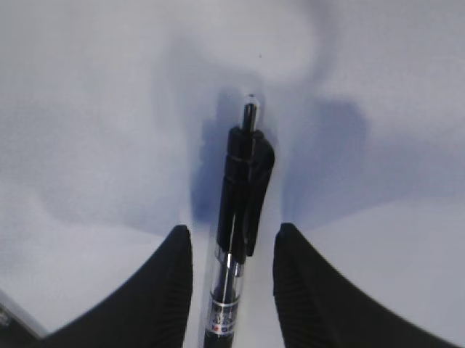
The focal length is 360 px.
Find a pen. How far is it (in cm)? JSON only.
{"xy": [249, 163], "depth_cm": 11.4}
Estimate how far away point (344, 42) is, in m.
0.108
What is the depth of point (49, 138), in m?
0.123
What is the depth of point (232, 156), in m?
0.114
